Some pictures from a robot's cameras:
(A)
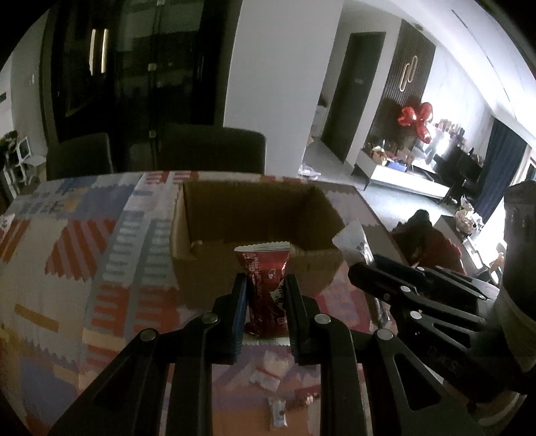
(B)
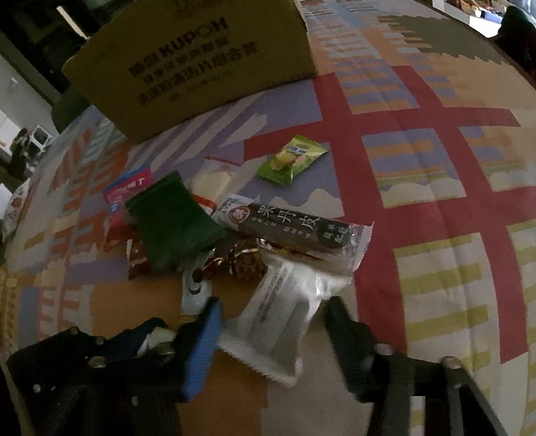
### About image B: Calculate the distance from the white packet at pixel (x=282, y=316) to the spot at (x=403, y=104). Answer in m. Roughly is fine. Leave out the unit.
0.2

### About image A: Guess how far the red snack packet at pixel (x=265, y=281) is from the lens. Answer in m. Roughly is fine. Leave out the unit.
0.1

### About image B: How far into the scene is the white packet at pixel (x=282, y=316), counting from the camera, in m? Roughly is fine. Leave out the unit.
0.1

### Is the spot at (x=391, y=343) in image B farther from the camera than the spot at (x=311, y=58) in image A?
Nope.

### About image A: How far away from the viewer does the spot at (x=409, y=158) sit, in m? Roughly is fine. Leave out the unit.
2.1

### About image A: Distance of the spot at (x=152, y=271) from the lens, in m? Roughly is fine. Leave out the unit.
0.3

